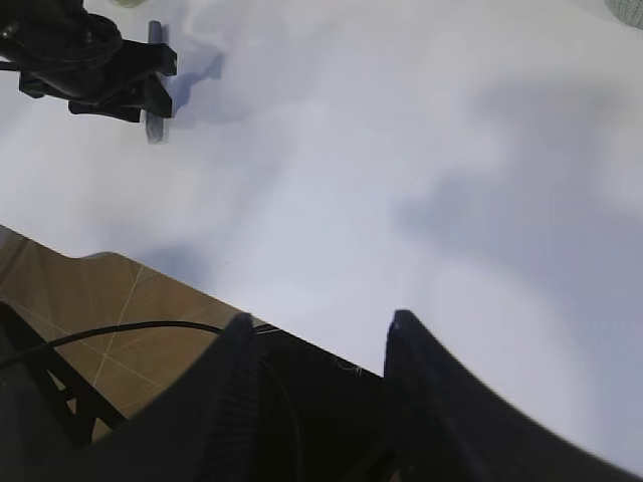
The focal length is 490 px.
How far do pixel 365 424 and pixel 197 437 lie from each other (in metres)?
0.753

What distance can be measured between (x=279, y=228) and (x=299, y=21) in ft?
0.658

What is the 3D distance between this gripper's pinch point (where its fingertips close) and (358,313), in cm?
29.4

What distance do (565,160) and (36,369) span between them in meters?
0.564

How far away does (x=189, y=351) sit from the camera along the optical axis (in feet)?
4.410

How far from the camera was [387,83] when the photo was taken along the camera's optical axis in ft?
1.427

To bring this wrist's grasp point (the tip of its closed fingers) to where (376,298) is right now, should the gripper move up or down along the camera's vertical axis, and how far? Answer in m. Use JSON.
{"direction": "down", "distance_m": 0.038}

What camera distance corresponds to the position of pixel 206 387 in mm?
83

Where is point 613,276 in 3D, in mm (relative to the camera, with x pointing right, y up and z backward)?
(207, -39, -356)

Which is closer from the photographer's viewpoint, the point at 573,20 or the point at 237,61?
the point at 573,20

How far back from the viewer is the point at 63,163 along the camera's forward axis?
538 millimetres

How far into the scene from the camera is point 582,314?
1.176 feet

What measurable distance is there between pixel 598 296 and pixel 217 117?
36.3 centimetres

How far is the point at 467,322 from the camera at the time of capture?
1.252 feet

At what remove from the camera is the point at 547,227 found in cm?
37.5

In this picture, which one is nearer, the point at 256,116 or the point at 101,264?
the point at 256,116

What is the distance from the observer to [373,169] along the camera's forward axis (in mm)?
426

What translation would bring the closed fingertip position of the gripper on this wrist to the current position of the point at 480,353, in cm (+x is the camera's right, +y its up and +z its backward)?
(12.0, -7.4, -25.4)

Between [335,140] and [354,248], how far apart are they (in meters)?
0.100

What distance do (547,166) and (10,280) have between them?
1.696 m

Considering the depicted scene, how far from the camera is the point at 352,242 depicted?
42.1 cm

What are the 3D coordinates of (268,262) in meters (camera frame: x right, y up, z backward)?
(-0.050, -0.036, -0.442)

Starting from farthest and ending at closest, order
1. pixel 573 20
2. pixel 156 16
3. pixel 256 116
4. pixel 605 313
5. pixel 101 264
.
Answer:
pixel 101 264
pixel 156 16
pixel 256 116
pixel 573 20
pixel 605 313

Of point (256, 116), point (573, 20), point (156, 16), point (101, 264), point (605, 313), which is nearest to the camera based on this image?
point (605, 313)

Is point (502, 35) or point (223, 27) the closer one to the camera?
point (502, 35)

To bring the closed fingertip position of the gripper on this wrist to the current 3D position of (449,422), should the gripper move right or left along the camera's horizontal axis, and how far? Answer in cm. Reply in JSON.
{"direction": "right", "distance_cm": 2.0}

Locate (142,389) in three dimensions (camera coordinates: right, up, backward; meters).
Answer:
(-0.503, -0.462, -1.375)
